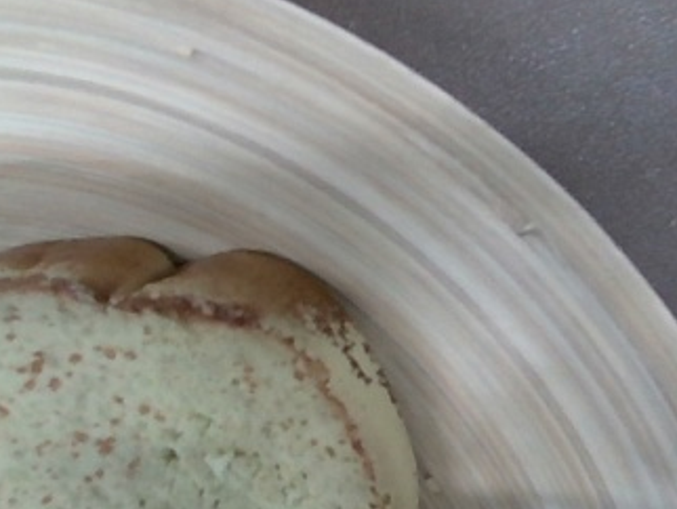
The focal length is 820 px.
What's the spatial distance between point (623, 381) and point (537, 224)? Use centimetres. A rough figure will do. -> Somewhere around 3 cm.
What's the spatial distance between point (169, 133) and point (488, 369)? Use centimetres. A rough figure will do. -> Somewhere around 7 cm.
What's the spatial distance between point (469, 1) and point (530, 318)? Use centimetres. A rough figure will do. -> Somewhere around 6 cm.
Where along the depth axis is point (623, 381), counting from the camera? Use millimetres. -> It's about 145 mm away.
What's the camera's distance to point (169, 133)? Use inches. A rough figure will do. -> Point (169, 133) sits about 6 in away.
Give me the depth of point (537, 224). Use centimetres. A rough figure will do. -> About 14 cm.
